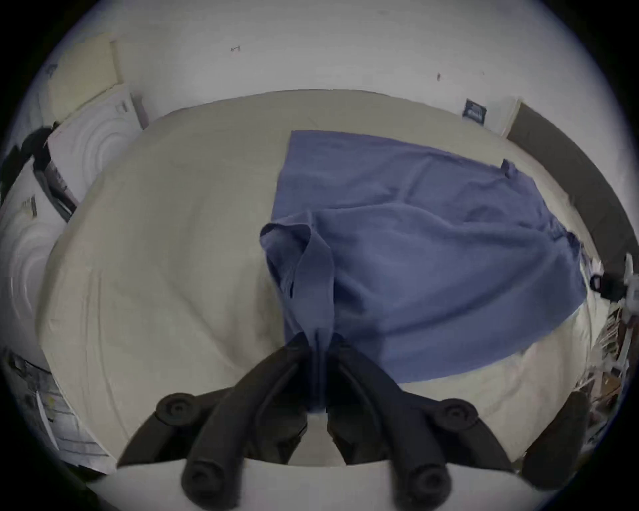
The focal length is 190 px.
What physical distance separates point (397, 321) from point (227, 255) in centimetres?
15.5

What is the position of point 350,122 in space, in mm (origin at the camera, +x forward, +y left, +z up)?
(312, -61, 266)

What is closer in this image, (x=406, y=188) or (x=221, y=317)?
(x=221, y=317)

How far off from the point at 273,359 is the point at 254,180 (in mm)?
187

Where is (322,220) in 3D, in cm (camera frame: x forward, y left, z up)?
(17.7, -0.2, 3.5)

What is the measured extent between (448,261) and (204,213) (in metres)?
0.27

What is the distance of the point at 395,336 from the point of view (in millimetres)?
145

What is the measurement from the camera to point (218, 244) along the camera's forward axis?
15.3 cm

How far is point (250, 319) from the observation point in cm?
12.4

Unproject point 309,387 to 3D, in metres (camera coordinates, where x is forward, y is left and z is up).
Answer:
(0.081, 0.006, -0.067)

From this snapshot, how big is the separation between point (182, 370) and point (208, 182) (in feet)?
0.68

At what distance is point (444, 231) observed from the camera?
0.604ft

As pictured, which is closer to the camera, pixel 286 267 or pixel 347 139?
pixel 286 267

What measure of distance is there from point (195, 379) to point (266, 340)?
64 millimetres

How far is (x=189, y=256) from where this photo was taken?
0.15 meters

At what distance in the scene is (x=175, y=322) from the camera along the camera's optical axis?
0.382ft

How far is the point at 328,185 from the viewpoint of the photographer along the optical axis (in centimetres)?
19.9

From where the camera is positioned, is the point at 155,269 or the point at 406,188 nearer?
the point at 155,269

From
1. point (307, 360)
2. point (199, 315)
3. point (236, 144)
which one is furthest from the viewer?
point (236, 144)

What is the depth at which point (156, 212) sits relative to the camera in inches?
6.95

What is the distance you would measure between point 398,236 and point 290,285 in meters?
0.12

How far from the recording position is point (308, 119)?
0.32 m

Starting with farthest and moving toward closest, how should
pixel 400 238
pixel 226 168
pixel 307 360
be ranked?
pixel 226 168, pixel 400 238, pixel 307 360
